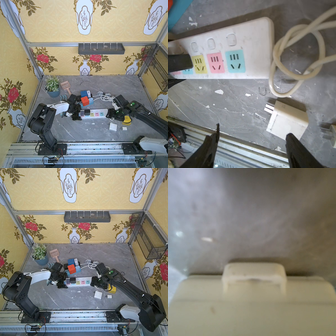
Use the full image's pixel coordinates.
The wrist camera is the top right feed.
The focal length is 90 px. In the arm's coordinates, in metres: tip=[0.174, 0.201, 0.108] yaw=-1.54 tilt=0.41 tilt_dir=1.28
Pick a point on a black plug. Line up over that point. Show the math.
Black plug: at (168, 63)
Spot straight below the gripper: (270, 95)
Offset right in the picture: about -0.158 m
Offset up in the picture: about 0.057 m
Picture right, in the arm's axes = (cos(yaw), sin(yaw)) = (cos(-1.54), sin(-1.54)) = (0.031, -1.000)
Picture up, in the arm's axes = (-sin(yaw), cos(yaw)) = (1.000, 0.031)
Move = offset right * picture right + offset up * picture up = -0.158 * (0.031, -1.000) + 0.057 * (1.000, 0.031) = (0.052, 0.160) m
Goal = tip + move = (0.174, 0.201) + (0.052, 0.160) = (0.226, 0.361) m
Length of the move = sqrt(0.052^2 + 0.160^2) = 0.168 m
Lined up to begin with (within 0.02 m)? 0.168 >= 0.02, so no
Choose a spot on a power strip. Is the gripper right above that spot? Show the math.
Power strip: at (256, 36)
Spot straight below the gripper: (270, 95)
Offset right in the picture: about -0.020 m
Offset up in the picture: about 0.095 m
Picture right, in the arm's axes = (cos(yaw), sin(yaw)) = (cos(-1.54), sin(-1.54)) = (0.031, -1.000)
Picture up, in the arm's axes = (-sin(yaw), cos(yaw)) = (1.000, 0.031)
Move = offset right * picture right + offset up * picture up = -0.020 * (0.031, -1.000) + 0.095 * (1.000, 0.031) = (0.094, 0.023) m
Goal = tip + move = (0.174, 0.201) + (0.094, 0.023) = (0.268, 0.224) m
Length of the move = sqrt(0.094^2 + 0.023^2) = 0.097 m
Lined up (within 0.02 m)? 0.097 >= 0.02, so no
